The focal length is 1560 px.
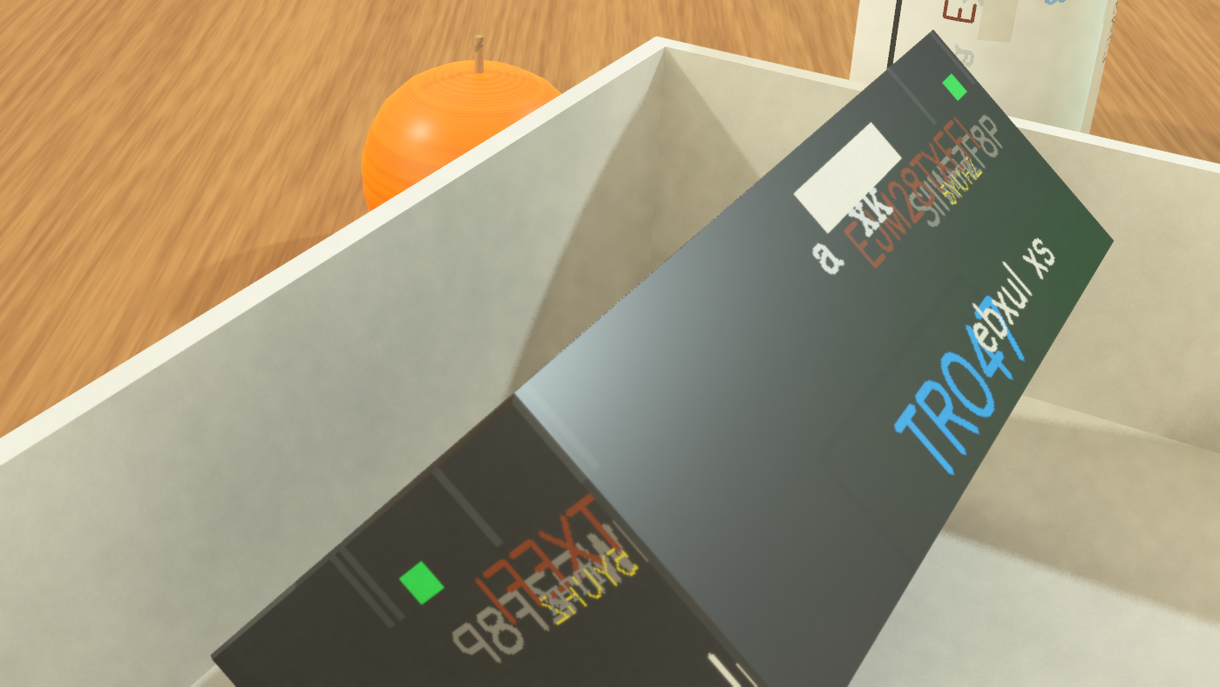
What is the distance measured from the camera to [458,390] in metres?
0.36

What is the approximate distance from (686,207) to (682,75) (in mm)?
38

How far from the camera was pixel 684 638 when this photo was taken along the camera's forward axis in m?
0.20

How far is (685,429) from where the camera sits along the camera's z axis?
214 millimetres

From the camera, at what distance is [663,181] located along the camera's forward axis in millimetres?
433

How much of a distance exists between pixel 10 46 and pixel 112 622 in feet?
1.28

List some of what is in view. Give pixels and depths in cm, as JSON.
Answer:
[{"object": "box", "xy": [727, 431], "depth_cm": 21.9}]

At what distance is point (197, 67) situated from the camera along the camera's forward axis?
588 millimetres

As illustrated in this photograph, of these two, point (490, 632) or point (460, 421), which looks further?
point (460, 421)

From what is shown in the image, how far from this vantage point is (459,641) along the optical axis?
22.2 centimetres

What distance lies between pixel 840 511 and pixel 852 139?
0.277ft

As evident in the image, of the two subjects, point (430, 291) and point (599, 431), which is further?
point (430, 291)

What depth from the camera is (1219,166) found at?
362mm

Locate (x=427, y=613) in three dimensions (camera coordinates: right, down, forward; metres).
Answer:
(-0.026, 0.039, 0.223)

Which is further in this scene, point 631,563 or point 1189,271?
point 1189,271

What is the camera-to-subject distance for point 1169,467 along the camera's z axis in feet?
1.25

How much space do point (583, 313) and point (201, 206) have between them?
14.5 centimetres

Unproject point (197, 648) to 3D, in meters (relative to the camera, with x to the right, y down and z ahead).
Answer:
(-0.079, 0.059, 0.299)
